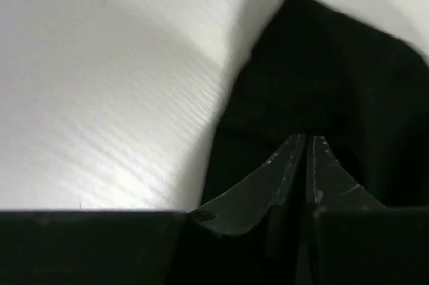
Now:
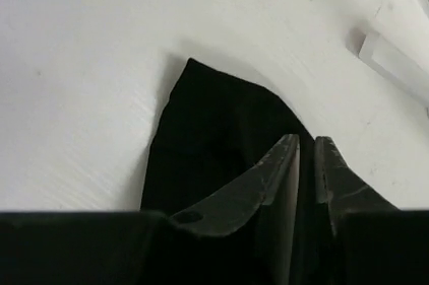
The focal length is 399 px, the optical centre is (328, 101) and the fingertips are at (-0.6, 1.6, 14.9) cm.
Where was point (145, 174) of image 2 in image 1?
[208, 165]
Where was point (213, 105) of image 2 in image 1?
[316, 67]
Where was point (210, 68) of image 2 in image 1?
[321, 5]
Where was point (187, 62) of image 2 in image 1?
out of view
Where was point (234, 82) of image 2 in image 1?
[351, 32]
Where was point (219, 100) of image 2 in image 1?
[324, 60]
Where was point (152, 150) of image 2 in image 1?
[219, 133]
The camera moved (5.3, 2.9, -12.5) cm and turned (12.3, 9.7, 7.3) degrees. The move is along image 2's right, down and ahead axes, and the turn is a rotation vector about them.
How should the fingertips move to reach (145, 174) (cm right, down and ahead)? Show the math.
Same point in image 1: (208, 165)
Lens distortion: small
Corrected for the turn = (208, 165) rotated by (-12.3, -9.7, -7.3) degrees = (135, 288)
Parallax in y = 288 - 174 = 114 px
Pixels from centre = 288 - 101 = 187 px
Depth = (focal length × move down - pixels from centre × move ahead) / parallax = (399 × 2.9 - 187 × (-12.5)) / 114 = (1157.1 - (-2337.5)) / 114 = 3494.6 / 114 = 30.7 cm
Right of the camera = (x - centre x) × depth / focal length = (145 - 328) × 30.7 / 399 = -14.1 cm
Down from the camera = (y - centre y) × depth / focal length = (174 - 101) × 30.7 / 399 = 5.6 cm
From the fingertips = (right, down, depth) - fingertips = (-14.1, 5.6, 30.7) - (-0.6, 1.6, 14.9) = (-13.5, 4.0, 15.8) cm
Between the fingers? no
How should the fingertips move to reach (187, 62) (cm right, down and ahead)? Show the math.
Same point in image 1: out of view, so can't triangulate
Depth ≈ 32.7 cm
Right of the camera = (x - centre x) × depth / focal length = (187 - 328) × 32.7 / 399 = -11.6 cm
Down from the camera = (y - centre y) × depth / focal length = (62 - 101) × 32.7 / 399 = -3.2 cm
From the fingertips = (right, down, depth) - fingertips = (-11.6, -3.2, 32.7) - (-0.6, 1.6, 14.9) = (-11.0, -4.8, 17.8) cm
Between the fingers? no
